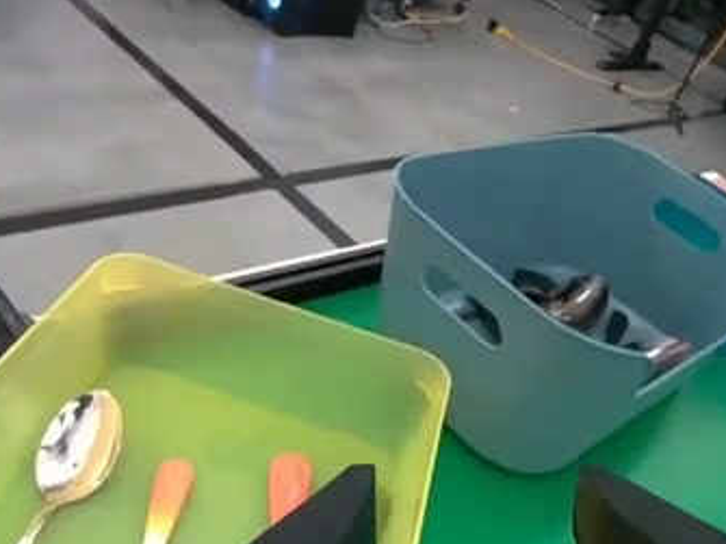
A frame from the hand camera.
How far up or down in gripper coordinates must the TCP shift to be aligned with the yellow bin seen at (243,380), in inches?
3.1 inches down
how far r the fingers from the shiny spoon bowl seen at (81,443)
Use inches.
10.4 inches
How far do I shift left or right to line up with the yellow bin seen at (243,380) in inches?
4.1 inches to the left
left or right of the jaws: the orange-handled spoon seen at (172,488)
left
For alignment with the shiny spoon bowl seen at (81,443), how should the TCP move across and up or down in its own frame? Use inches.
6.4 inches to the left, then 3.3 inches down
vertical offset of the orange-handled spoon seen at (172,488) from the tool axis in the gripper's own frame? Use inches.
4.3 inches down
